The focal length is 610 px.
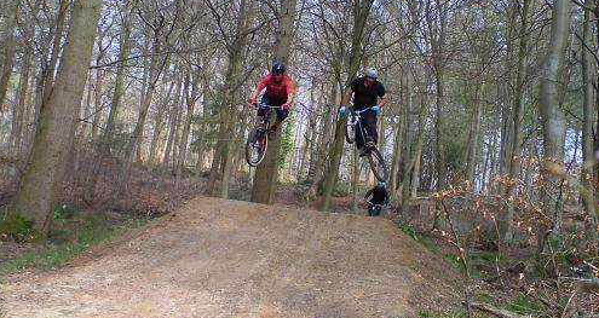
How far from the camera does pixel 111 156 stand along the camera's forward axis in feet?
59.3

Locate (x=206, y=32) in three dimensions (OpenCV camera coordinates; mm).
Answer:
(-3707, -5055, 24658)

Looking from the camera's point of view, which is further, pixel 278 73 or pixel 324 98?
pixel 324 98

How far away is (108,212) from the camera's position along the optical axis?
17732 mm

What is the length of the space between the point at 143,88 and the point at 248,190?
7203 mm

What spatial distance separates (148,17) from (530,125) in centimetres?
1828

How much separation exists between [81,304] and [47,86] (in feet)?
25.9

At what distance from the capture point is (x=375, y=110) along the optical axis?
10619 mm

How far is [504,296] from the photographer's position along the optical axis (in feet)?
27.9

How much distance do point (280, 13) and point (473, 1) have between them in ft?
13.8

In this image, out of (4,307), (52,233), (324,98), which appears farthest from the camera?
(324,98)

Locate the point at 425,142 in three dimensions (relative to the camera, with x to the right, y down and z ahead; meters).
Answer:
(7.88, -1.06, 38.45)

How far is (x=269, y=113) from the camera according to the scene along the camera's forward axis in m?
11.4

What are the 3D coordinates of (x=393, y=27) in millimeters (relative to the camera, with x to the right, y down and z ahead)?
(3391, -4733, 22166)

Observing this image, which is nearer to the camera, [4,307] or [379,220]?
[4,307]

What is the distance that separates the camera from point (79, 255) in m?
9.24

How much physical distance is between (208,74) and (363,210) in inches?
357

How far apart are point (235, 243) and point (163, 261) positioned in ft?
4.15

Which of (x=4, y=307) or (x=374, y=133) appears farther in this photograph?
(x=374, y=133)

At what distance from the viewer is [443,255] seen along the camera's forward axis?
40.8 feet

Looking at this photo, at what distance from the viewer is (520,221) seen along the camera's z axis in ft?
16.5

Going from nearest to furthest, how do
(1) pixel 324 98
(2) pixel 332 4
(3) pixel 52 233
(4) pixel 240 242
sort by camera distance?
(4) pixel 240 242 → (3) pixel 52 233 → (2) pixel 332 4 → (1) pixel 324 98

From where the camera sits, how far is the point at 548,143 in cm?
1009
